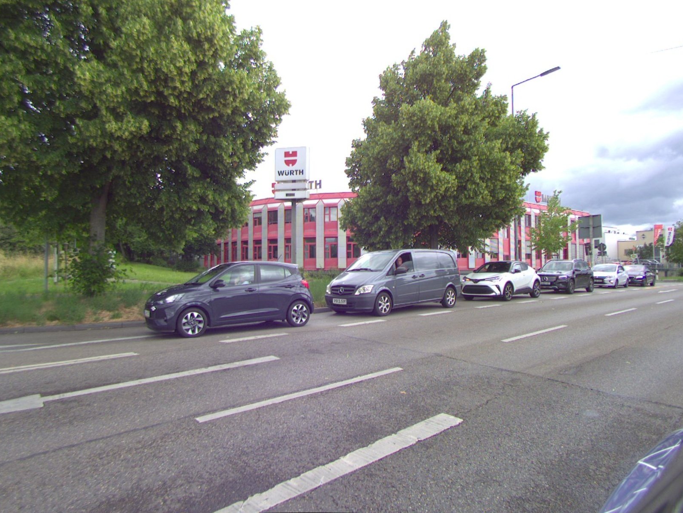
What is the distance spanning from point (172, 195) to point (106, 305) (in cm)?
323

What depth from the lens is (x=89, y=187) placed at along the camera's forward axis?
1094 cm

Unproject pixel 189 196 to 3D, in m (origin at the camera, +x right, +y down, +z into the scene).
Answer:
(-4.05, -1.54, 11.02)

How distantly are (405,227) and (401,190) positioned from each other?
1.78 meters

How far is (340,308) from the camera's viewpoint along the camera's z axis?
12.1 meters

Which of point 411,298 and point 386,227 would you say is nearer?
point 411,298

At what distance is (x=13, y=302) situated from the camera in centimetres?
984

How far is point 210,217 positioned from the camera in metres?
12.7

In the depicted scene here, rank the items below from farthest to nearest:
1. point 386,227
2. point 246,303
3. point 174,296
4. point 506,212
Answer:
point 506,212
point 386,227
point 246,303
point 174,296

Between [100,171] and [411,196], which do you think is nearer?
[100,171]

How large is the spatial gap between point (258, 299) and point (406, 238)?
11.6m

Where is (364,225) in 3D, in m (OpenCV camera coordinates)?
(1.05, -1.34, 19.58)

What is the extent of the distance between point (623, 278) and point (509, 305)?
1792cm

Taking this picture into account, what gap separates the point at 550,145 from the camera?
18883 millimetres

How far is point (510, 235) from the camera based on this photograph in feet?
149

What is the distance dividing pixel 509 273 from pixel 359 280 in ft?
25.4

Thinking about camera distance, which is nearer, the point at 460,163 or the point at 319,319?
the point at 319,319

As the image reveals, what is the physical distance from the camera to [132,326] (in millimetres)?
9634

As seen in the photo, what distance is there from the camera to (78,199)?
1087 centimetres

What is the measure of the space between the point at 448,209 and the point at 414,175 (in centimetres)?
220

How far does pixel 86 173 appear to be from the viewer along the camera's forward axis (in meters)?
10.7

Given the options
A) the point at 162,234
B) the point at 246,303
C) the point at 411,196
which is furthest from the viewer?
the point at 411,196

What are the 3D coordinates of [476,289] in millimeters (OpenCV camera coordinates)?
(5194, 1229, 16837)
